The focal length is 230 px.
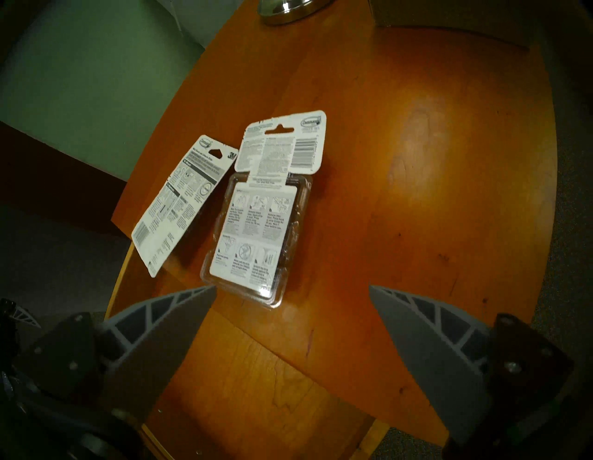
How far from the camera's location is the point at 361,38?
0.808 ft

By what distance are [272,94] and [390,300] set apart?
28.7 centimetres

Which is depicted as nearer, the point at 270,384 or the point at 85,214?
the point at 270,384

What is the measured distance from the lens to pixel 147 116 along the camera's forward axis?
67.3cm

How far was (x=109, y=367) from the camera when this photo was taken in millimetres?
49

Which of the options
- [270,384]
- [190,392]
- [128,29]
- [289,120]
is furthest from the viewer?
[128,29]

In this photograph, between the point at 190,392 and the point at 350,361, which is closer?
the point at 350,361

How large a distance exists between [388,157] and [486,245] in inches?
4.21

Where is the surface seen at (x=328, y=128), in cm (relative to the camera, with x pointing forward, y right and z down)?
(23.0, 3.7, -10.4)

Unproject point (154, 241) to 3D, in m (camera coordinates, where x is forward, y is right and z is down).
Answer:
(0.256, -0.164, 0.016)

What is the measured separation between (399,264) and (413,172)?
79 millimetres

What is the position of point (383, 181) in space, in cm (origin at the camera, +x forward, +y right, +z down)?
(19.2, 7.9, -4.1)

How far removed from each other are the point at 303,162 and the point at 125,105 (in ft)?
2.426

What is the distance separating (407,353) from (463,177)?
0.512ft

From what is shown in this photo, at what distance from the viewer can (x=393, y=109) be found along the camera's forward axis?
0.205 meters

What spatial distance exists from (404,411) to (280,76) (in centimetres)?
37.9

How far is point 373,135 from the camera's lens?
0.679 feet

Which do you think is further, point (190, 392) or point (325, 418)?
point (190, 392)

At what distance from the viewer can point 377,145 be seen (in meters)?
0.202

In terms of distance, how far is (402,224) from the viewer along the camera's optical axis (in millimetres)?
177

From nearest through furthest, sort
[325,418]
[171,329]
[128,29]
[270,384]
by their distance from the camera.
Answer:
[171,329]
[325,418]
[270,384]
[128,29]

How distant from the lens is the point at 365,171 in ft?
0.659

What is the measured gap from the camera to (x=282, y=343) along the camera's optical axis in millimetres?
192
